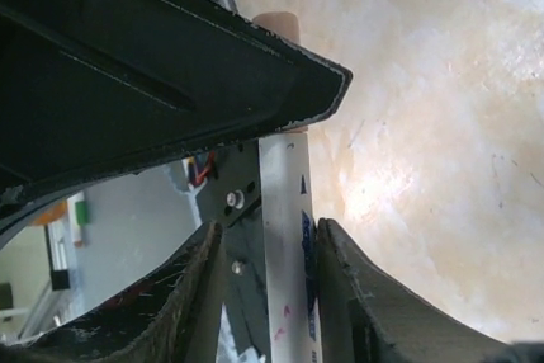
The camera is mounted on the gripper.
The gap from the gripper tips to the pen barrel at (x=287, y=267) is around 1.5 cm.
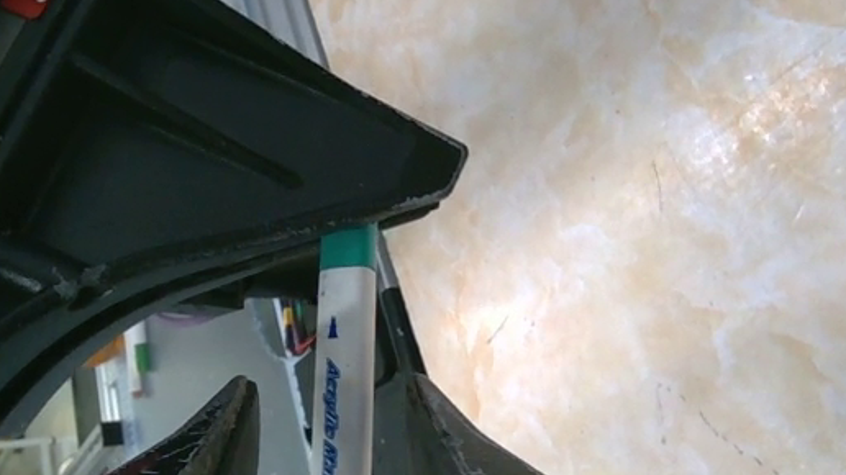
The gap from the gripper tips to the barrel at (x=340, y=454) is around 1.8 cm.
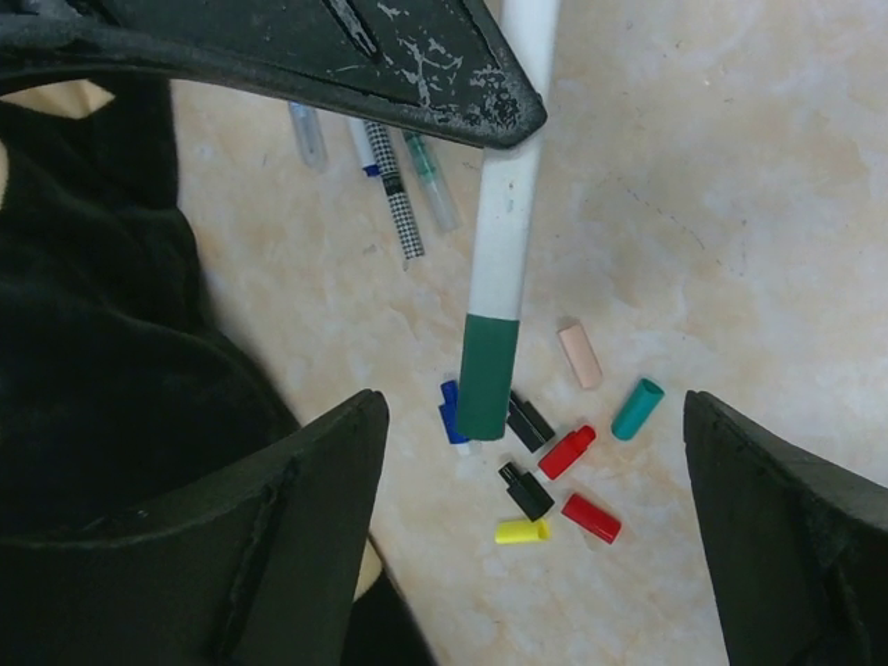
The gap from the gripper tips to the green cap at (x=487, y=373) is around 1.7 cm.
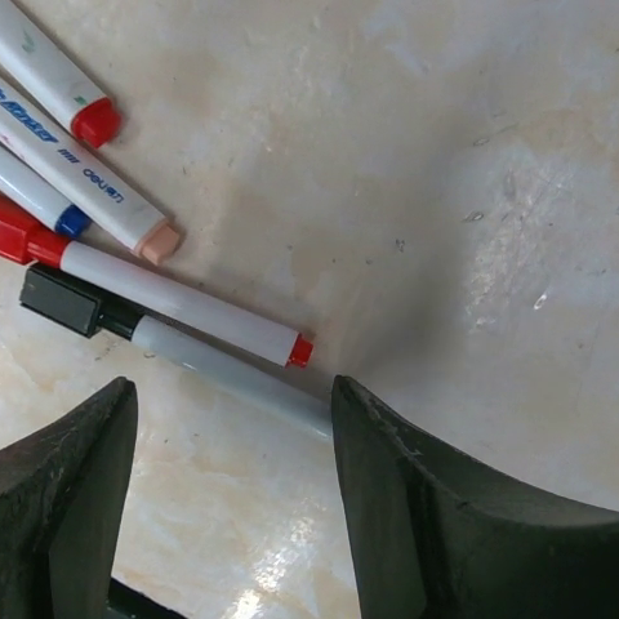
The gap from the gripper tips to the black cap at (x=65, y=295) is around 5.3 cm.
